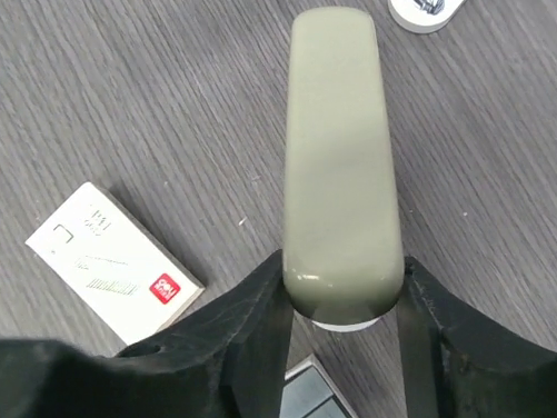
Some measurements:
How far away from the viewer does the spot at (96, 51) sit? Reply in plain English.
The camera sees the spot at (96, 51) at a depth of 8.0 in.
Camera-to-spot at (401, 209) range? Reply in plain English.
The distance from the camera to the spot at (401, 209) is 7.2 in.
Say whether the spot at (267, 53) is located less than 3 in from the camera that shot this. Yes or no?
no
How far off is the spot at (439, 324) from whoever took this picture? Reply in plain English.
From the viewpoint of this photo, the spot at (439, 324) is 3.4 in away.
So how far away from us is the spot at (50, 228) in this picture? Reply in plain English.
From the viewpoint of this photo, the spot at (50, 228) is 7.1 in away.
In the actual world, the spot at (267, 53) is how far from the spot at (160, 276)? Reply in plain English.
Taking depth into account, the spot at (267, 53) and the spot at (160, 276) are 3.7 in apart.
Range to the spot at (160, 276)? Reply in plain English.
The spot at (160, 276) has a depth from the camera of 6.9 in.
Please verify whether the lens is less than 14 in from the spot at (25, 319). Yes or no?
yes
